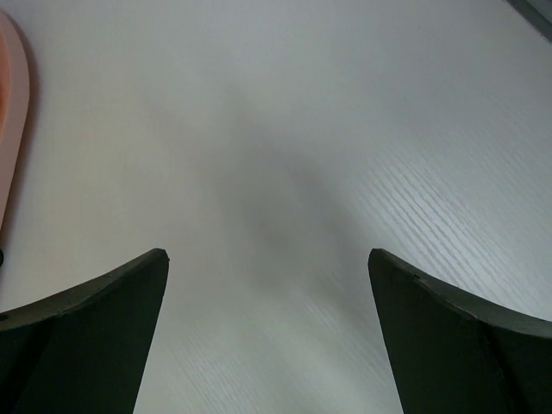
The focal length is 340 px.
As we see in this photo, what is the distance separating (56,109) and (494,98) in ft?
1.039

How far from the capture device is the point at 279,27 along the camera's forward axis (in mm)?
232

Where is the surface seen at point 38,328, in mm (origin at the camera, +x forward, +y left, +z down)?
(67, 48, 24)

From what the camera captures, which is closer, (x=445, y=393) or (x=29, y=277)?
(x=445, y=393)

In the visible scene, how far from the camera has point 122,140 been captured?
0.255 metres

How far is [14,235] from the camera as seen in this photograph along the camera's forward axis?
0.276 m

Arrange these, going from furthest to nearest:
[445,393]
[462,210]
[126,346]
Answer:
[462,210] → [126,346] → [445,393]

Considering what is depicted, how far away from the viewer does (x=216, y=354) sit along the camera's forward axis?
0.233m

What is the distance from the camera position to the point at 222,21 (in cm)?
24.1

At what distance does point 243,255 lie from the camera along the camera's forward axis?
23.1 cm

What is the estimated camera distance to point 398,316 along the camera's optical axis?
0.115 meters

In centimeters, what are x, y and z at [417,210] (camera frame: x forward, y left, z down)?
(20.7, -8.7, 0.1)

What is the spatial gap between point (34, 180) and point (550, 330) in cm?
32.9

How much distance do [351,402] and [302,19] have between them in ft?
0.834

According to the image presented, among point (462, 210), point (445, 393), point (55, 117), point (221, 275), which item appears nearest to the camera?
point (445, 393)

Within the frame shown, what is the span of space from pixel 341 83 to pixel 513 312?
177mm

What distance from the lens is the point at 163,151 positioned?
247 millimetres

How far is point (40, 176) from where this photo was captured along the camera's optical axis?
0.272 m

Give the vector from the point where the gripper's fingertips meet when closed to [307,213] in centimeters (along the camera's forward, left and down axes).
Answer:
(7.3, -2.4, -1.8)

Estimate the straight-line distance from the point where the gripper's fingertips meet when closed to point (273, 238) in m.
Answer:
0.077

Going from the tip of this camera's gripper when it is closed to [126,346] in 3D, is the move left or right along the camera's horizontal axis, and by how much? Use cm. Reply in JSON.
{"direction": "left", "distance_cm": 4.4}

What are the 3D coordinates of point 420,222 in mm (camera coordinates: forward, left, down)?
(207, -89, 8)

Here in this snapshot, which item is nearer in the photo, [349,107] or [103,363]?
[103,363]

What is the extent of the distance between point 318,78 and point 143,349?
0.189 metres

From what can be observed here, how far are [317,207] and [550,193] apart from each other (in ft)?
0.440

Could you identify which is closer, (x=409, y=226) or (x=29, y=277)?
(x=409, y=226)

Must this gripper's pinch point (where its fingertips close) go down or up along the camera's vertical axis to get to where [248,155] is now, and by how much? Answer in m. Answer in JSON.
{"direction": "up", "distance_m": 0.057}
